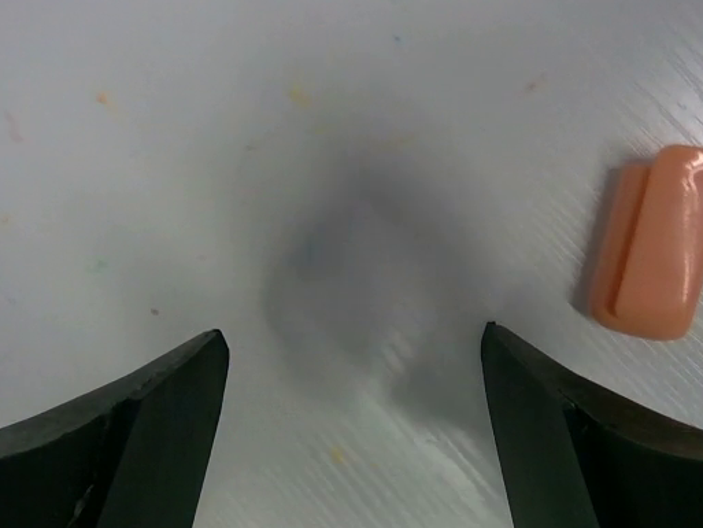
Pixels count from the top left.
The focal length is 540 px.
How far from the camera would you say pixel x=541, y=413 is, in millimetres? 96 mm
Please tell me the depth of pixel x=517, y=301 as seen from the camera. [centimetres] 14.5 cm
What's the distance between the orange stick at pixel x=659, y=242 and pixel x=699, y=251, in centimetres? 0.9 cm
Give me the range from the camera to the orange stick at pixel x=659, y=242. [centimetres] 12.2 cm
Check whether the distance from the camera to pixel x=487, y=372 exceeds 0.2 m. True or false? false
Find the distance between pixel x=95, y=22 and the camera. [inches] 7.0 in
